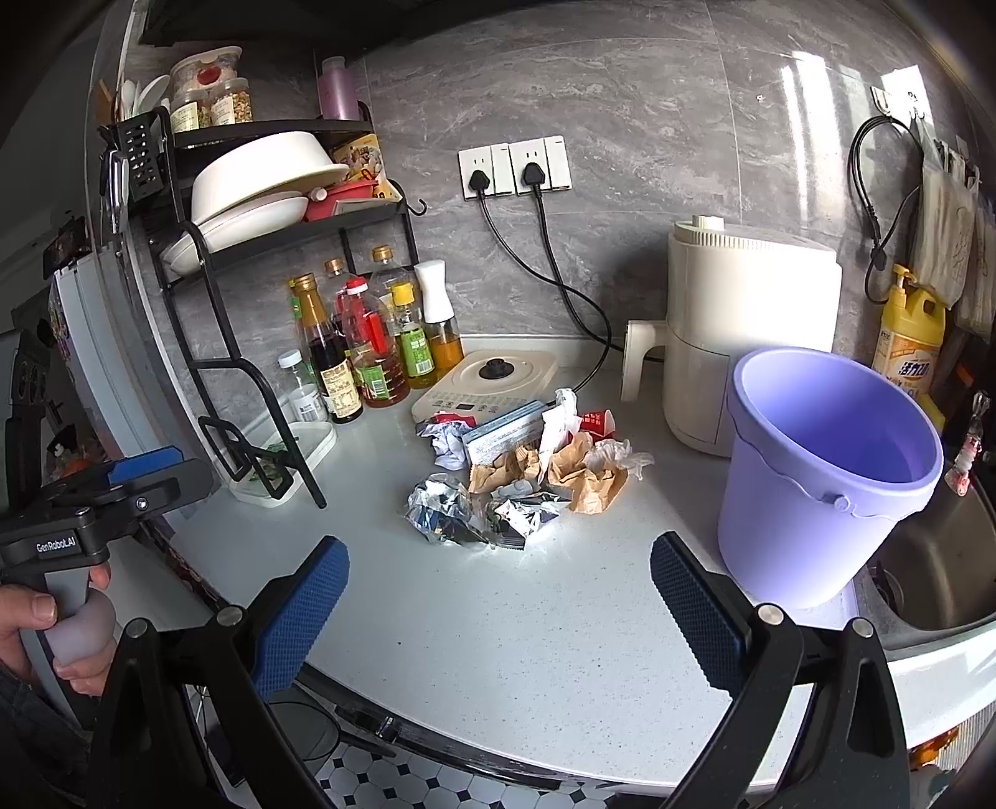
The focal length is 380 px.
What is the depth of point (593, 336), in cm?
61.0
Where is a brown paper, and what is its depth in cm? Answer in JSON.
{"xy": [592, 490], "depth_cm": 36.3}
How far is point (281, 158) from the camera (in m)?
0.28
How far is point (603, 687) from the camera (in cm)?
22.4
